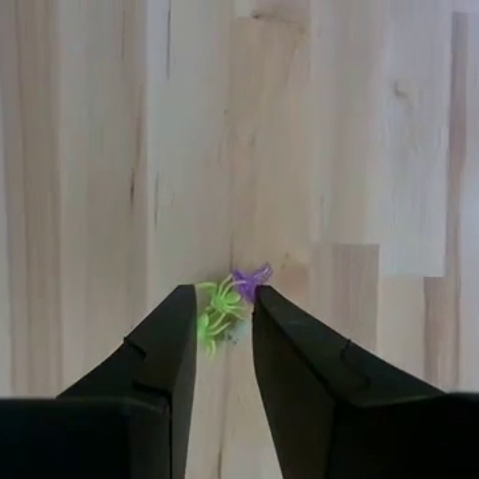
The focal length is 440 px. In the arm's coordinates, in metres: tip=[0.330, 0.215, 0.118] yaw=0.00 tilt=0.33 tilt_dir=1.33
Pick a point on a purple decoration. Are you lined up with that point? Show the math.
Purple decoration: pixel (242, 286)
Going straight down, the gripper lands at: (192, 263)
Offset right in the image ≈ 0.027 m
Offset up in the image ≈ -0.012 m
Image right, in the arm's axes = (cos(yaw), sin(yaw)) = (cos(0.00), sin(0.00)) = (1.000, 0.000)
Image up, in the arm's axes = (-sin(yaw), cos(yaw)) = (0.000, 1.000)
Move = offset right · image right + offset up · image up = 0.027 · (1.000, 0.000) + (-0.012) · (0.000, 1.000) = (0.027, -0.012) m
Goal = tip + move = (0.330, 0.215) + (0.027, -0.012) = (0.357, 0.203) m
Distance to move = √(0.027² + (-0.012)²) = 0.030 m
Lined up (within 0.02 m)? 0.030 ≥ 0.02, so no
